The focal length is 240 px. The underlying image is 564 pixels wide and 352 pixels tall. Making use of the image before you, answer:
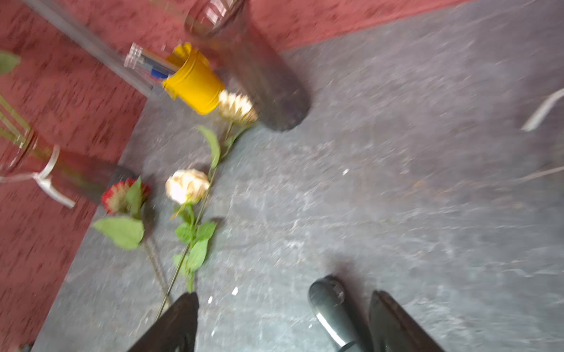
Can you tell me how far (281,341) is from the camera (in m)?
0.318

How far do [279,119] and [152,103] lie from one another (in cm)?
52.1

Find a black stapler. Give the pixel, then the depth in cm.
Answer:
(334,316), 25.0 cm

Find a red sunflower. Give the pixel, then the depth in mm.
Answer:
(120, 195), 515 mm

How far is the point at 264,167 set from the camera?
1.448 feet

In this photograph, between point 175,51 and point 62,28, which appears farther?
point 62,28

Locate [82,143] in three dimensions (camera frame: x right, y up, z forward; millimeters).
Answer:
(-560, 87, 667)

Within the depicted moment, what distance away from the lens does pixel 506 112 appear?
0.300 metres

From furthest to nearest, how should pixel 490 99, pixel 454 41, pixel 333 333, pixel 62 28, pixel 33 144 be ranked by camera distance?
pixel 62 28
pixel 33 144
pixel 454 41
pixel 490 99
pixel 333 333

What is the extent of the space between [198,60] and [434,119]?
46.0cm

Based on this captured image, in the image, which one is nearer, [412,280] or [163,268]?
[412,280]

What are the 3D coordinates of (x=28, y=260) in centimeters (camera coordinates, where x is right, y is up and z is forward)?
(-61.6, -19.1, 58.2)

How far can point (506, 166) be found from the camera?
0.280m

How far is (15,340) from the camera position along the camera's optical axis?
1.870ft

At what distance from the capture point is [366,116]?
386mm

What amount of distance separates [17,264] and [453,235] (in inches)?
34.66

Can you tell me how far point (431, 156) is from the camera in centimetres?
32.0

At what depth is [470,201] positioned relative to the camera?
0.283m

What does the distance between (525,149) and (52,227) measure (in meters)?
0.950
